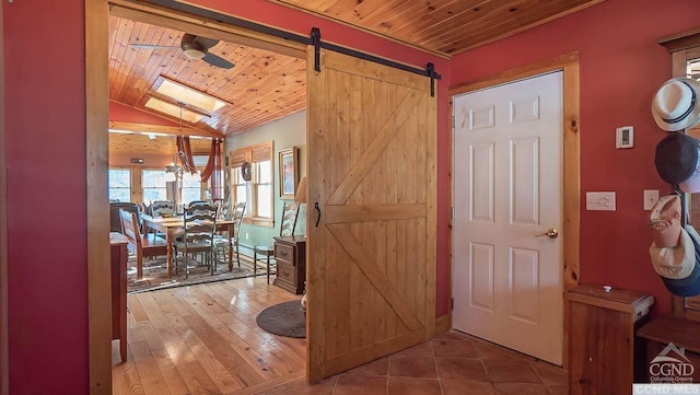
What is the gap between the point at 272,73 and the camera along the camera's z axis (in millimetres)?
4340

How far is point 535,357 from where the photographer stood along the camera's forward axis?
277cm

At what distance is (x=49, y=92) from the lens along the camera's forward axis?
1.69 metres

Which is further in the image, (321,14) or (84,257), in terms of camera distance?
(321,14)

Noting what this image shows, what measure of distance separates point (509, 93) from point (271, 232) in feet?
15.3

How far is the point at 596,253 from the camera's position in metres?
2.47

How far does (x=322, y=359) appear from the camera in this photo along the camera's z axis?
2.51m

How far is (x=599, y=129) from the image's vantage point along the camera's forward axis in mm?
2441

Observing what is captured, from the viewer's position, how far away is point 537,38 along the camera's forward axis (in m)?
2.76

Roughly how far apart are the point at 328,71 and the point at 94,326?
1965 millimetres

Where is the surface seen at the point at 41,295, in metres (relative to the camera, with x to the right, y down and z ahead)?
(-1.39, 0.44, 1.68)

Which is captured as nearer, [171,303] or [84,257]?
[84,257]

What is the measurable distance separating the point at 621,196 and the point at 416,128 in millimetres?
1471

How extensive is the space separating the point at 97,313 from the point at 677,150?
299 centimetres

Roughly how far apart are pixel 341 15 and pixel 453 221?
1.91 meters

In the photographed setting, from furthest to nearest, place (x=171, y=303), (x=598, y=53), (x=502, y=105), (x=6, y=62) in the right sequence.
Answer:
(x=171, y=303) → (x=502, y=105) → (x=598, y=53) → (x=6, y=62)

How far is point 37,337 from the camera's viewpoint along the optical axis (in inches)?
66.1

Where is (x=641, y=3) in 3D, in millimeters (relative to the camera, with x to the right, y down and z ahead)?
(1766, -1173, 2264)

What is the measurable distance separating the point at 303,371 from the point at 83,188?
5.88 feet

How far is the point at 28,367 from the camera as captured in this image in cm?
166

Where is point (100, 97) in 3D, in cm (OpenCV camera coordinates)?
(-120, -48, 179)

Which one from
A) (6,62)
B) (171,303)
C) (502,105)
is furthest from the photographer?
(171,303)

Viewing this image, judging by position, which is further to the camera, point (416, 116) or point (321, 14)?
point (416, 116)
